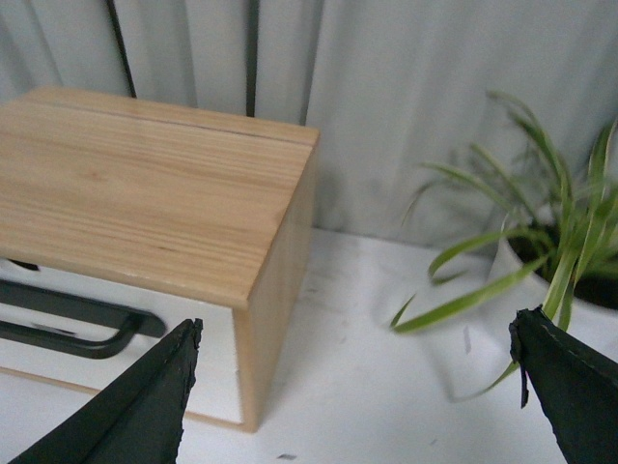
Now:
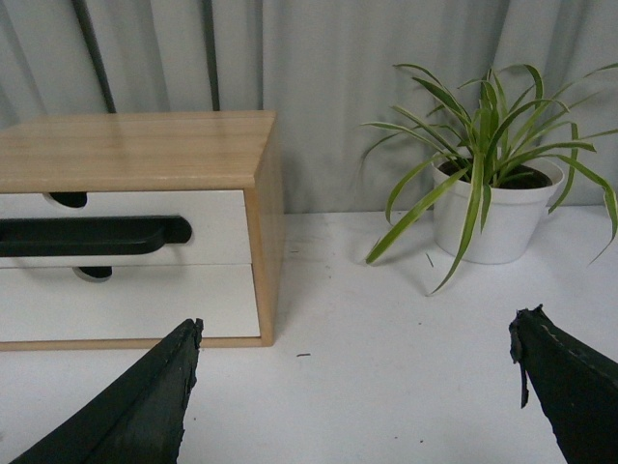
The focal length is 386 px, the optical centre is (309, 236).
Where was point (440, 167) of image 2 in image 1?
[512, 240]
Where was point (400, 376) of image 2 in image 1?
out of view
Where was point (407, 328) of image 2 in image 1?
[416, 444]
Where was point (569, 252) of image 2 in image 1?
out of view
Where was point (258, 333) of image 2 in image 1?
[239, 420]
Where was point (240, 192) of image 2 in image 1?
[228, 310]
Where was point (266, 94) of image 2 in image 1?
[313, 100]
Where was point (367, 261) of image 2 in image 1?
[392, 325]
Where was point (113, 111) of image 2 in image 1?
[132, 89]
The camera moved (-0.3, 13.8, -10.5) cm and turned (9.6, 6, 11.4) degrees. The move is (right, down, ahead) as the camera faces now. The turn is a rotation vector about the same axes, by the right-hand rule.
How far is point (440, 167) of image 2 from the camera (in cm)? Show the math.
In image 1: (512, 240)
Lens distortion: small
Corrected for the turn = (512, 240) rotated by (-9.6, -6, -11.4) degrees = (468, 268)
Parallax in y = 268 - 167 = 101 px
Pixels from centre = 268 - 236 = 32 px
Depth = (focal length * move down - pixels from centre * move ahead) / parallax = (386 * 13.8 - 32 * (-10.5)) / 101 = (5326.8 - (-336)) / 101 = 5662.8 / 101 = 56.1 cm
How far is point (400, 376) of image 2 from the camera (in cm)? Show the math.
In image 1: out of view, so can't triangulate
Estimated depth ≈ 39.8 cm
